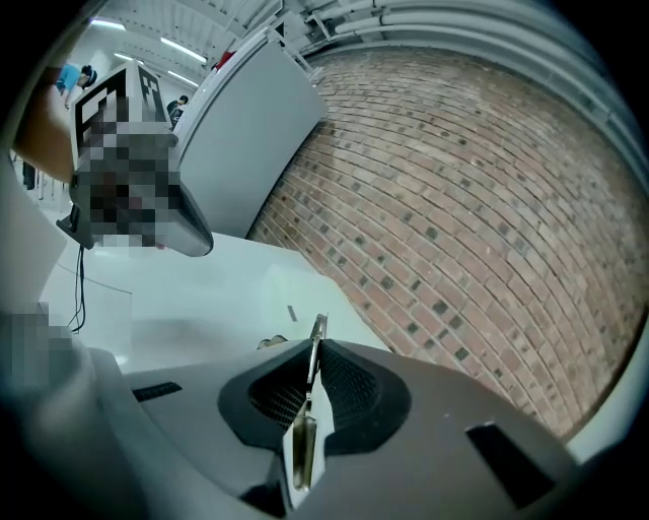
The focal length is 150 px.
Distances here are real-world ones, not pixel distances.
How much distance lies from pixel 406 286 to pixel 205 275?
0.584 meters

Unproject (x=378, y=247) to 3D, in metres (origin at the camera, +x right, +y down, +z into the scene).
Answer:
(0.223, -0.063, 0.548)

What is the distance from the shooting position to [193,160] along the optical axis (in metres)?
0.454

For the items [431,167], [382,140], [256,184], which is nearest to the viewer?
[431,167]

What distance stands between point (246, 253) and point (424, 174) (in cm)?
69.1

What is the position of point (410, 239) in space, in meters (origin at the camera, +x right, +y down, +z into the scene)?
(0.320, -0.088, 0.487)

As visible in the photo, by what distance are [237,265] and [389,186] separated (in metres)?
0.604

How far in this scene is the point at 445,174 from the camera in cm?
41.6

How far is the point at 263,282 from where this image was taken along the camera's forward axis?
0.376 metres

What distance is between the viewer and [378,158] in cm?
55.8

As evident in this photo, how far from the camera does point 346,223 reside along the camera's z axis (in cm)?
62.7

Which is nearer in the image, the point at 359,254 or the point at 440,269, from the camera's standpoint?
the point at 440,269

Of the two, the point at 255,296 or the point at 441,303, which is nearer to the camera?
the point at 255,296

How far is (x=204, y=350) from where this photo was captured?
17.5 centimetres

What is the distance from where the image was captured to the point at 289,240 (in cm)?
79.5

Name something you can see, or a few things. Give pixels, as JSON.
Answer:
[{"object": "metal clip", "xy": [317, 334]}]

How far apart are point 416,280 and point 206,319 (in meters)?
0.581

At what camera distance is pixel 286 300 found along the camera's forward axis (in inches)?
11.31
